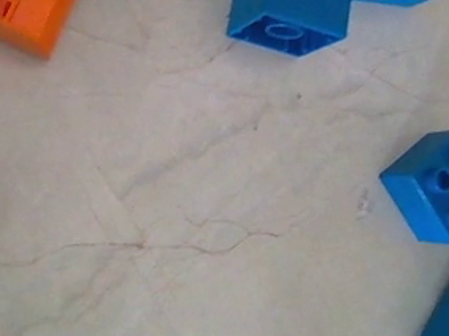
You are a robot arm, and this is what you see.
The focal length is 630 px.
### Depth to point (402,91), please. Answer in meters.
around 0.255m

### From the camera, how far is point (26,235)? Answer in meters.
around 0.196m

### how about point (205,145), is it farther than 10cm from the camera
yes

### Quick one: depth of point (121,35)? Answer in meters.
around 0.210m

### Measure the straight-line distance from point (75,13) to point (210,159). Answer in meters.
around 0.069m

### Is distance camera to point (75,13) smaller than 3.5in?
no

